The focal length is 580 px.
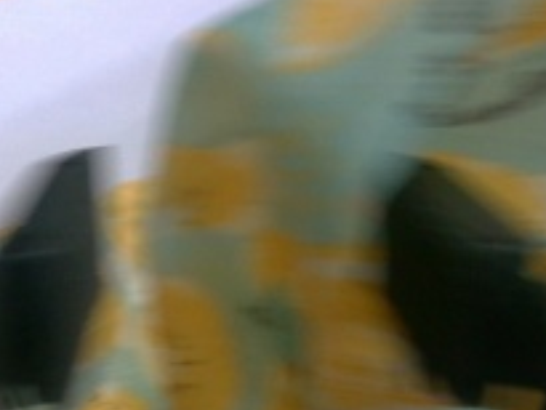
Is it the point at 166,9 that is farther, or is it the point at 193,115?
the point at 166,9

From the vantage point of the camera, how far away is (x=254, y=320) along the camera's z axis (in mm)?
105

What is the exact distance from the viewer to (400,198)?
0.311ft

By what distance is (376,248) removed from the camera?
3.86 inches

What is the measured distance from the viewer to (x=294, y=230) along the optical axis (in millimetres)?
98

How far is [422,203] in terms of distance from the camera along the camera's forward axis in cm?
9.1

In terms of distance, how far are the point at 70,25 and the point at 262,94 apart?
259 millimetres

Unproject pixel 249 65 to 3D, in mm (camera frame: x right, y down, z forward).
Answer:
(-4, -22, 93)

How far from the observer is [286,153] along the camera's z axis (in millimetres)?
94

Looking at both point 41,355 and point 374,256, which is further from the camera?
point 374,256

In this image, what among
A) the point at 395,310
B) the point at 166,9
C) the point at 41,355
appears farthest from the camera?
the point at 166,9

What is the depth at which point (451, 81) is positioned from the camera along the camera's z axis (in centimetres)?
10.5

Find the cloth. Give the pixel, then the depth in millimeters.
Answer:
[265,331], 106 millimeters

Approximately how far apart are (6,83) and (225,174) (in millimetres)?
220

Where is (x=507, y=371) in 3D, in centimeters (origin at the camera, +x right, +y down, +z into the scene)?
(3.2, 2.3, 8.2)

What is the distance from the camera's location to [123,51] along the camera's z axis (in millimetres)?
320

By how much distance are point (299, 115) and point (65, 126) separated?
0.213 m
